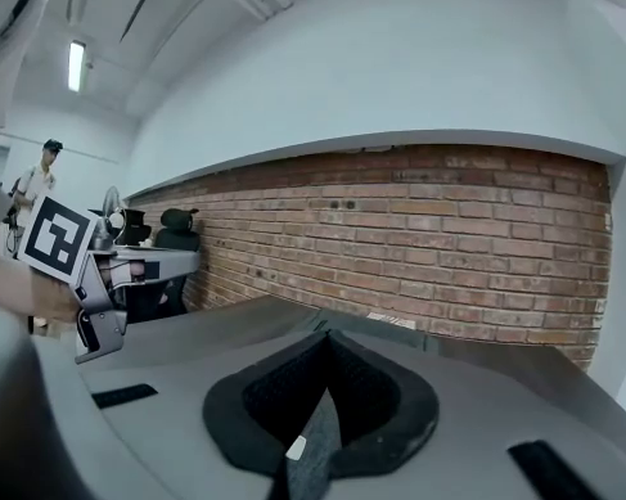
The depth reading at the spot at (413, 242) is 62.5 cm.
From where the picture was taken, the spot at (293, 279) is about 87.8 cm away.
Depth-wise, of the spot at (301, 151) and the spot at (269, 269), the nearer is the spot at (301, 151).
